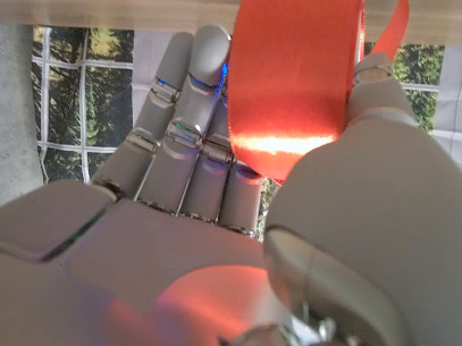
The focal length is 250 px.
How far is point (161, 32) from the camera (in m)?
0.61
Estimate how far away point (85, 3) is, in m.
0.47
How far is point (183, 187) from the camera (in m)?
0.11
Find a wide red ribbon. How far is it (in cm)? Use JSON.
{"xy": [297, 40], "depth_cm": 8.3}
